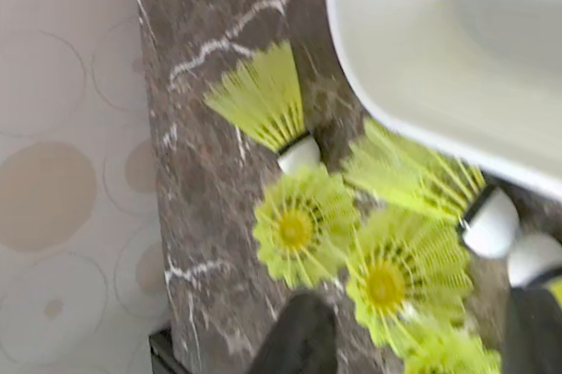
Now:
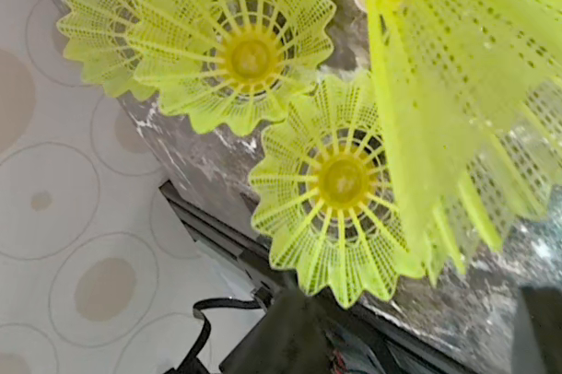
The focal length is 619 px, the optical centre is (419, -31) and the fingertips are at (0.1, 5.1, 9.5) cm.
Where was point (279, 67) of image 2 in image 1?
[401, 302]
